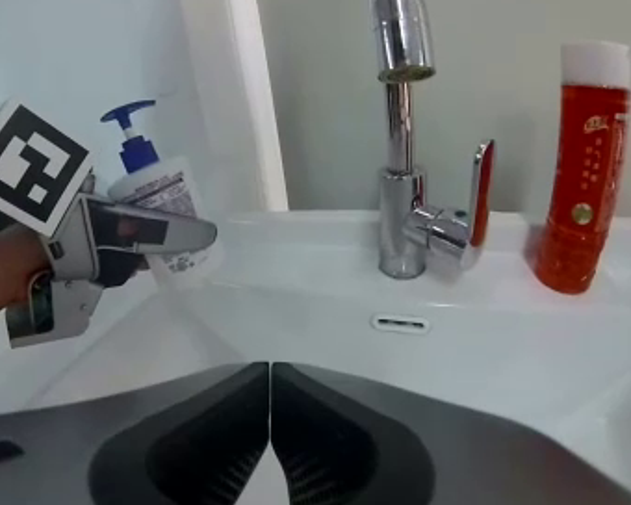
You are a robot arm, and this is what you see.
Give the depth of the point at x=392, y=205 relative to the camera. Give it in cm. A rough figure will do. 25 cm
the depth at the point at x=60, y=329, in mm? 153 mm
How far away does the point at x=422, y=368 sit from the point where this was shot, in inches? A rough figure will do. 10 in
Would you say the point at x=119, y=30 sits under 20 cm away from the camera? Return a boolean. False
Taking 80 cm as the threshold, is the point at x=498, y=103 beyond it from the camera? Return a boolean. False
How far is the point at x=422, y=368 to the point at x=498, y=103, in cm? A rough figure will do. 36 cm
